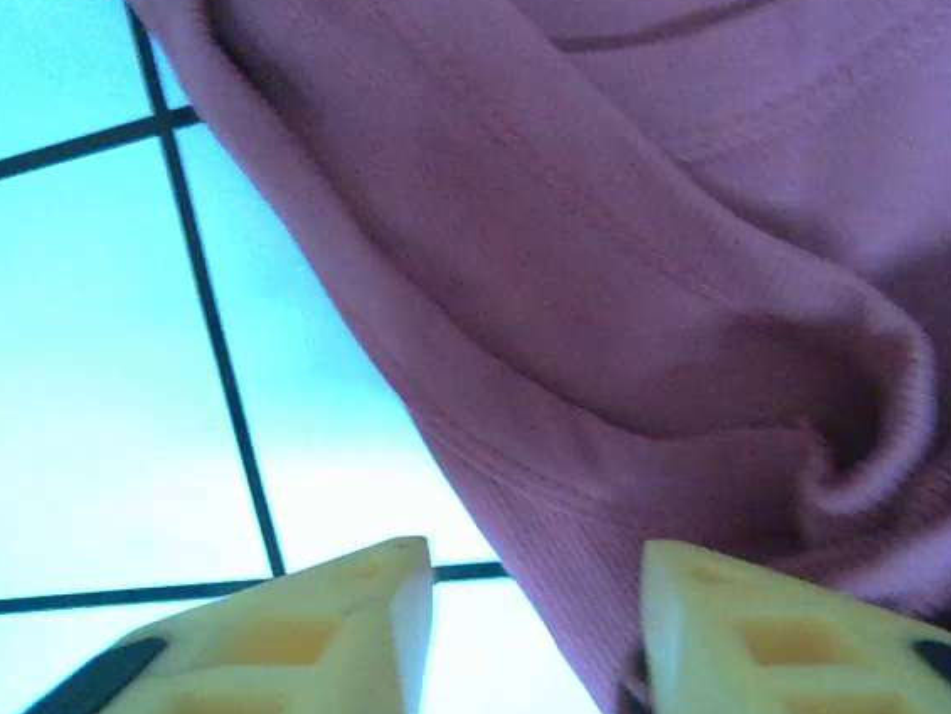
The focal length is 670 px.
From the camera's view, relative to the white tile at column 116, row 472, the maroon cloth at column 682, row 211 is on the right.
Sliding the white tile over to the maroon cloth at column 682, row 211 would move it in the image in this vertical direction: up.
